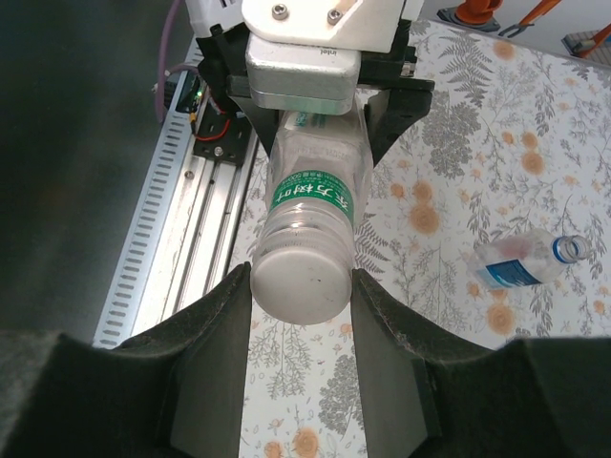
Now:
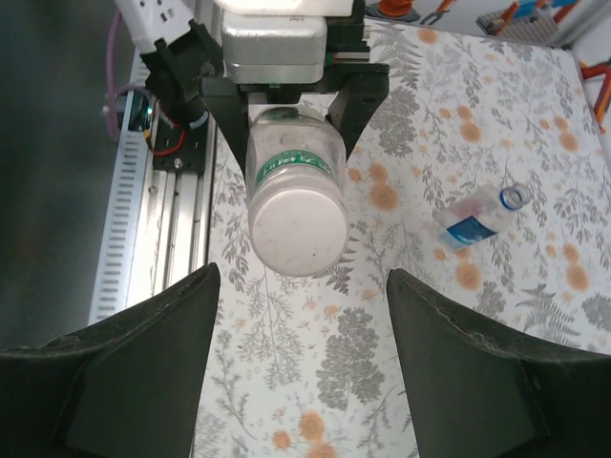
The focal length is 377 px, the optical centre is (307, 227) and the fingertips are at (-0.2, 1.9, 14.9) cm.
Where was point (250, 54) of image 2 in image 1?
[274, 85]
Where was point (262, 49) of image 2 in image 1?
[286, 82]
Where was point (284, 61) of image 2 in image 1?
[310, 94]
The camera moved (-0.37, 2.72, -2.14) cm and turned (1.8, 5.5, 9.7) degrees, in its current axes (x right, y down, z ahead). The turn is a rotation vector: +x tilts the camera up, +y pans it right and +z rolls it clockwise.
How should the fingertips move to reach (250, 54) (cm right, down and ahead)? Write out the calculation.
Same point in image 1: (274, 85)
Lens distortion: small
With the camera's turn undone = (274, 85) rotated by (-1.8, -5.5, -9.7) degrees = (215, 107)
Shift in y = 107 - 54 = 53 px
Pixels from centre = 107 - 227 = -120 px
Depth = (focal length × move down - pixels from centre × move ahead) / shift = (377 × 2.72 - (-120) × (-2.14)) / 53 = (1025.44 - 256.8) / 53 = 768.64 / 53 = 14.5 cm
Right of the camera = (x - centre x) × depth / focal length = (250 - 307) × 14.5 / 377 = -2.2 cm
Down from the camera = (y - centre y) × depth / focal length = (54 - 227) × 14.5 / 377 = -6.7 cm
Offset = (right, down, depth) - fingertips = (-2.2, -6.7, 14.5) - (-0.2, 1.9, 14.9) = (-2.0, -8.6, -0.4) cm
Between the fingers? no
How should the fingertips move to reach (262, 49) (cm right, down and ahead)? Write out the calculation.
Same point in image 1: (286, 82)
Lens distortion: small
With the camera's turn undone = (286, 82) rotated by (-1.8, -5.5, -9.7) degrees = (227, 102)
Shift in y = 102 - 49 = 53 px
Pixels from centre = 102 - 227 = -125 px
Depth = (focal length × move down - pixels from centre × move ahead) / shift = (377 × 2.72 - (-125) × (-2.14)) / 53 = (1025.44 - 267.5) / 53 = 757.94 / 53 = 14.3 cm
Right of the camera = (x - centre x) × depth / focal length = (262 - 307) × 14.3 / 377 = -1.7 cm
Down from the camera = (y - centre y) × depth / focal length = (49 - 227) × 14.3 / 377 = -6.8 cm
Offset = (right, down, depth) - fingertips = (-1.7, -6.8, 14.3) - (-0.2, 1.9, 14.9) = (-1.5, -8.7, -0.6) cm
Between the fingers? no
